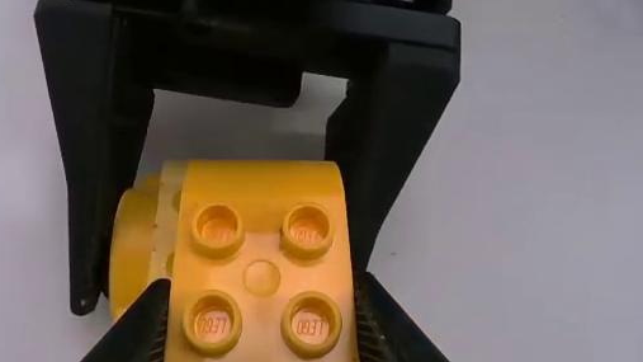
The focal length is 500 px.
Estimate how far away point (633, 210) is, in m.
0.184
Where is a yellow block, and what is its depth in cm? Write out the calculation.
Position in the image: (261, 351)
Endpoints: (171, 292), (351, 292)
Apparent size = 351 - 171 = 180 px
Physical size: about 3.1 cm
Depth = focal length * physical size / apparent size = 500 * 3.1 / 180 = 8.6 cm
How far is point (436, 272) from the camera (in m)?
0.160
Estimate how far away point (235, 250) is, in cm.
8.8
